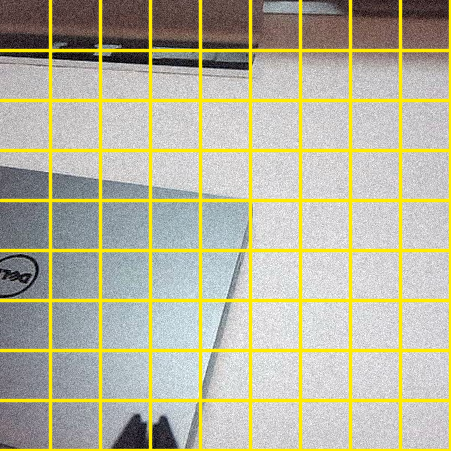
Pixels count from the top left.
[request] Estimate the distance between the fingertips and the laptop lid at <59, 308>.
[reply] 27.8 centimeters
